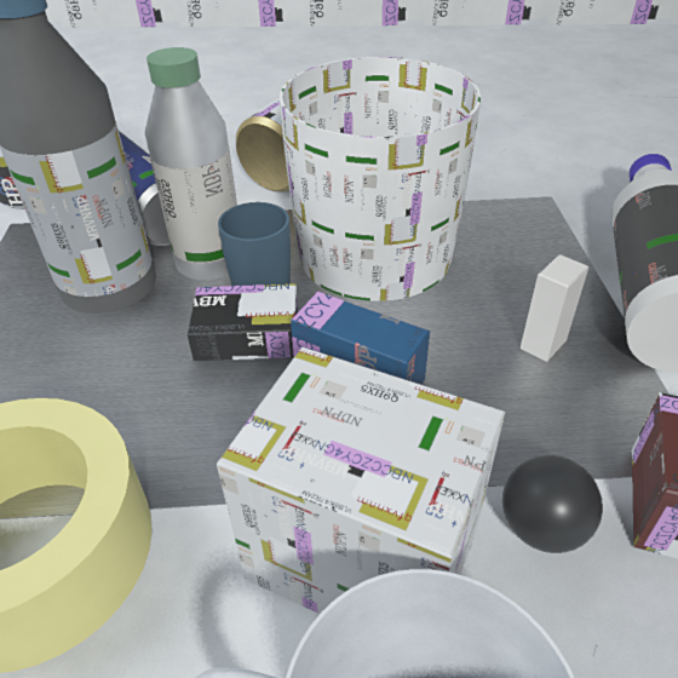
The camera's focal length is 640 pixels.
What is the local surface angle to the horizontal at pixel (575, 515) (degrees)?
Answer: Around 48 degrees
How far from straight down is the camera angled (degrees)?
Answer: Around 47 degrees
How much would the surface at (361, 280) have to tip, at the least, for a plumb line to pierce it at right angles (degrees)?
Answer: Around 86 degrees
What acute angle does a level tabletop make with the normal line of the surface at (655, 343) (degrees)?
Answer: Around 0 degrees
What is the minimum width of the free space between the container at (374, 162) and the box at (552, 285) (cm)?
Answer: Around 7.5 centimeters
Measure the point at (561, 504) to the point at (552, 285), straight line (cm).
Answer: Around 13.5 centimeters
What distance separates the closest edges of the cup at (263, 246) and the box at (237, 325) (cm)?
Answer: Around 0.4 centimeters
